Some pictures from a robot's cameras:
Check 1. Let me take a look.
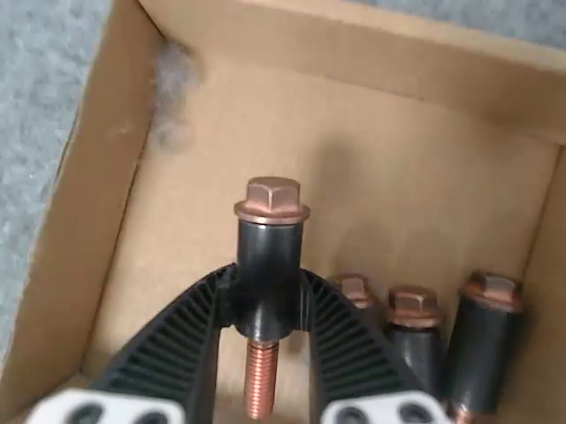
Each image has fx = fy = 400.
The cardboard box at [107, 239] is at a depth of 15.7 centimetres.
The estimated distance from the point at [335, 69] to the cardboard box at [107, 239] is 11.1 centimetres.
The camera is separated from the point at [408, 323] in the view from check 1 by 13.2 centimetres.
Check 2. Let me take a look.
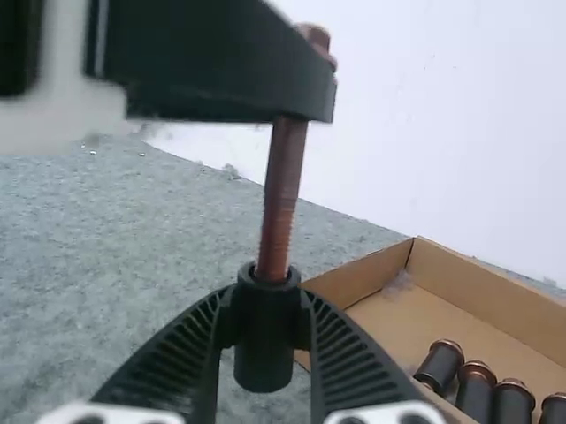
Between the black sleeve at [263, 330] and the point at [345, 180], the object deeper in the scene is the point at [345, 180].
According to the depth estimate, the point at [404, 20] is 42.1 centimetres from the camera.
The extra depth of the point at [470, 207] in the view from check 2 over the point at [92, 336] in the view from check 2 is 20.1 centimetres.
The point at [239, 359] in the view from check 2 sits 11.9 centimetres from the camera.
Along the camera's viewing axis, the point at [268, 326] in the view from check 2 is 11.3 centimetres out.
